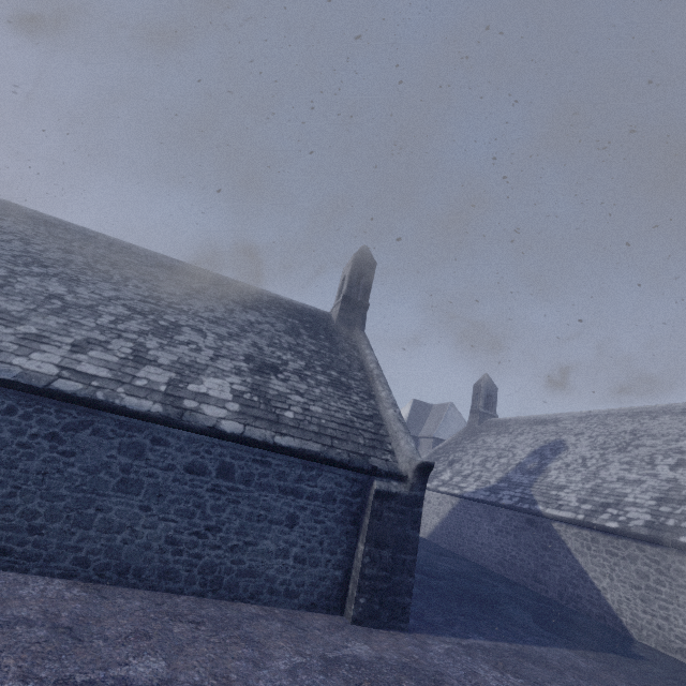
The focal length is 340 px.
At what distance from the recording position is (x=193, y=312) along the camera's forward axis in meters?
10.7

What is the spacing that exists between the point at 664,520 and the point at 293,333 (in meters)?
13.2

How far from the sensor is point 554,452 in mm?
17812

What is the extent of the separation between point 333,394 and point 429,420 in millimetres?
30889

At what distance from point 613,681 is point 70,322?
13883mm

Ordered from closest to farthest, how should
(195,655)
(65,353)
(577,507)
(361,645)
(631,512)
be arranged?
(195,655), (361,645), (65,353), (631,512), (577,507)

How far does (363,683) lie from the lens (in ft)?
15.8

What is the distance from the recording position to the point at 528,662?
677cm

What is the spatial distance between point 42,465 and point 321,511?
516cm

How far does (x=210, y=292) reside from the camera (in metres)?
12.6

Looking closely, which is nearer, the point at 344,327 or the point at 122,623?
the point at 122,623

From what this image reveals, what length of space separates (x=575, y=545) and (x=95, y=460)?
15364 millimetres

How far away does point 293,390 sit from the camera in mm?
9109

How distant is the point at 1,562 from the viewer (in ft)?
18.1

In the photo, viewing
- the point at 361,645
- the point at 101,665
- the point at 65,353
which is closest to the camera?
the point at 101,665

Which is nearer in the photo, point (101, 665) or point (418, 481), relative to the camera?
point (101, 665)

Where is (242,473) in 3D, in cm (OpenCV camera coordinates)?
(-204, 265, 698)

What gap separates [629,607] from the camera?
10.5 m

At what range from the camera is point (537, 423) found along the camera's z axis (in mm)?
22531

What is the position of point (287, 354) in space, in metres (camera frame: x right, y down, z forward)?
(-1.73, 0.35, 10.72)

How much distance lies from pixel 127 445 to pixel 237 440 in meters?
2.00

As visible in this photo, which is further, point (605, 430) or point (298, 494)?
point (605, 430)

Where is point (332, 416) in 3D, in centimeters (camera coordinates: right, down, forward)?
(-26, 188, 880)
